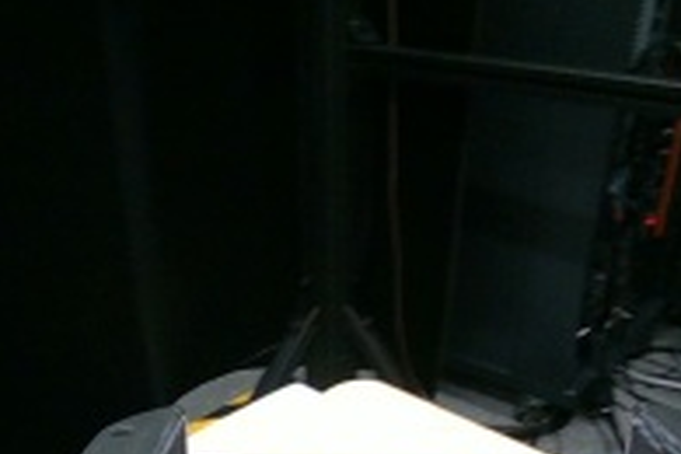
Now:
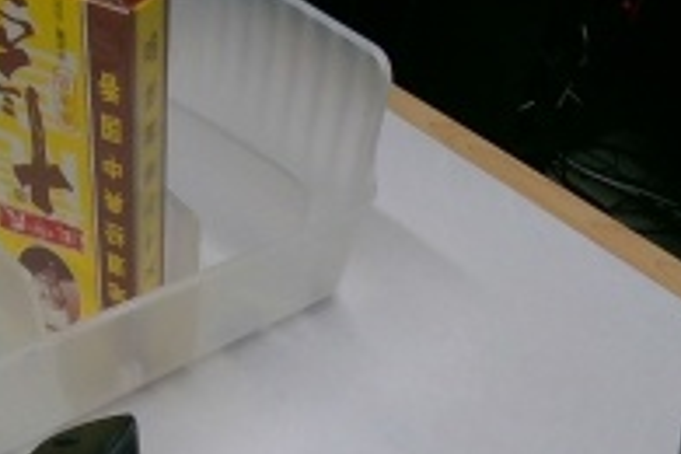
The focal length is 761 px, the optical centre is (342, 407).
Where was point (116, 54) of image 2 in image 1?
moved
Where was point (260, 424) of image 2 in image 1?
out of view
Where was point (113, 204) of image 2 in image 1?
out of view
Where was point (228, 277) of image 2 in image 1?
out of view
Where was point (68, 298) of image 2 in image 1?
out of view
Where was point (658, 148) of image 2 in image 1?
out of view
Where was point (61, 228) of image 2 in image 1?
out of view
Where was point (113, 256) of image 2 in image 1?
out of view
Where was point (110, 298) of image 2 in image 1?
out of view
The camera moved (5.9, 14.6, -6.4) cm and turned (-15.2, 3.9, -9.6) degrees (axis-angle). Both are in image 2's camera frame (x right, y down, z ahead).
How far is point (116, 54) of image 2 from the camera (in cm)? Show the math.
In image 1: it moved, so can't triangulate
Depth by eye ≈ 18.2 cm
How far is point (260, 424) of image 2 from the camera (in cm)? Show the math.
In image 1: out of view, so can't triangulate
Depth by eye ≈ 26.3 cm
